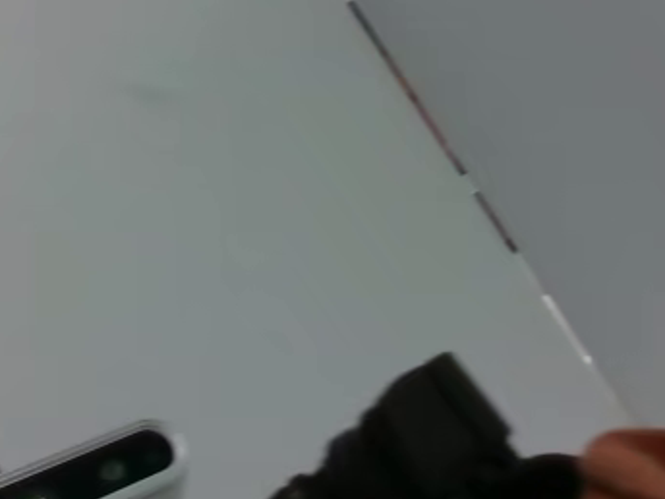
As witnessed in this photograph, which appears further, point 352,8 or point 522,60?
point 352,8

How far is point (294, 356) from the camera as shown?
2.800 feet

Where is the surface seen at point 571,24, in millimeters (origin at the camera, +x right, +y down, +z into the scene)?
(141, -133, 694)

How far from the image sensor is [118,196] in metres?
0.826

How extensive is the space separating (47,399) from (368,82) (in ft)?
1.082

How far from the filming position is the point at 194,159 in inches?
33.19

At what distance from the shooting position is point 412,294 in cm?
88.1

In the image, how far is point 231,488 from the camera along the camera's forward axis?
83.5 cm

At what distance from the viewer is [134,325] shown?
0.823m

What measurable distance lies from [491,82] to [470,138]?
0.073m

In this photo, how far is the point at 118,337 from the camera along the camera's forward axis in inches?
32.26

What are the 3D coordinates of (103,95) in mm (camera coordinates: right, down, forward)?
(-164, -110, 829)

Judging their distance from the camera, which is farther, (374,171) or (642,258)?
(374,171)

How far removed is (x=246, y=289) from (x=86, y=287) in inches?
4.51

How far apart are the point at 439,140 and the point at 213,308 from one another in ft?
0.707

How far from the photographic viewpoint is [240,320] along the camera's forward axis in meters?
0.844

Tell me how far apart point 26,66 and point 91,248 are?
0.136 meters

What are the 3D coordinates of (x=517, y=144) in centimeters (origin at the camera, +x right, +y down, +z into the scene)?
(12.8, -7.3, 81.4)

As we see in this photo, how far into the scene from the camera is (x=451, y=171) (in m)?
0.897

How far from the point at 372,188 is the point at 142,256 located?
0.590 feet
